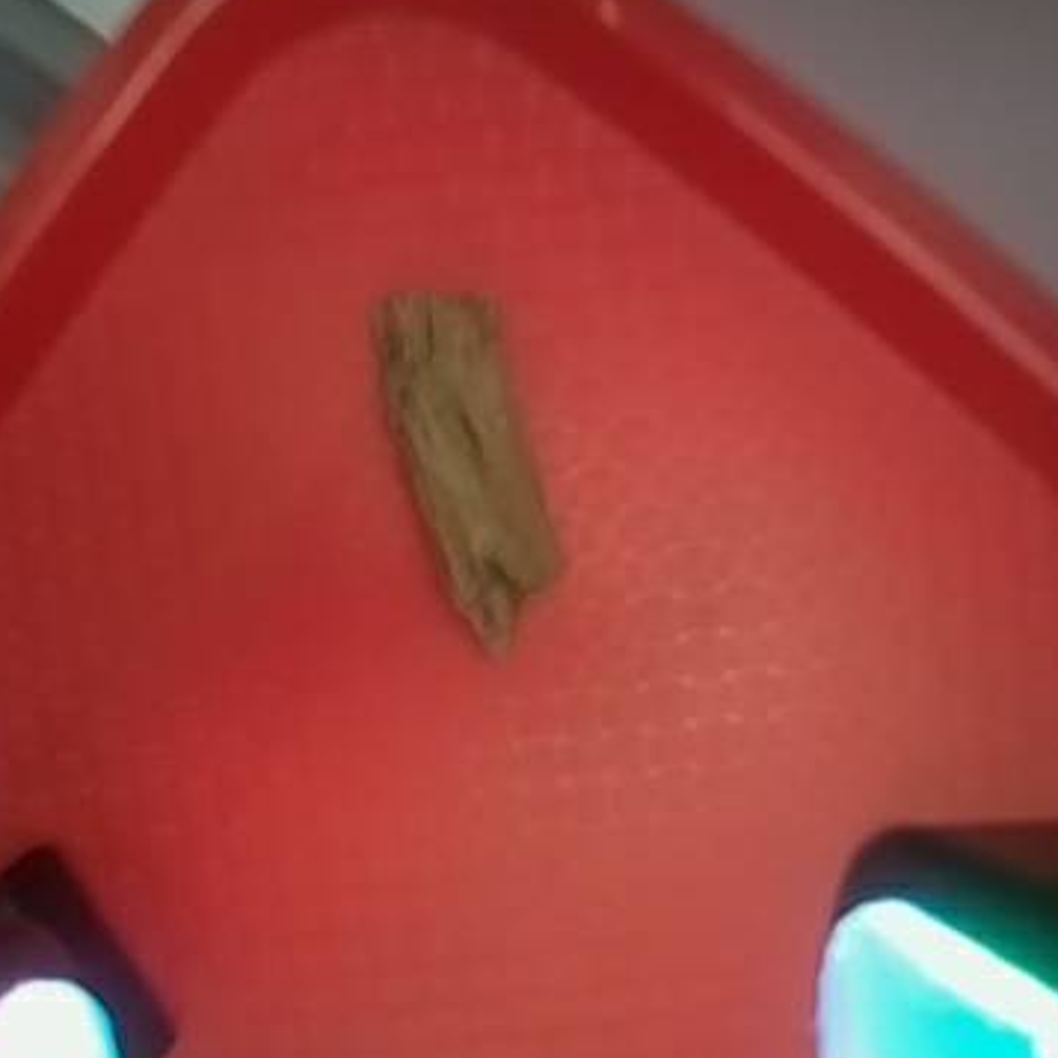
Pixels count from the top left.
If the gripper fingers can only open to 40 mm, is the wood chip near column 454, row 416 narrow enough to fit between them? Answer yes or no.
Yes.
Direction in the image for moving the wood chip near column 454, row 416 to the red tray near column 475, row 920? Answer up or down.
down
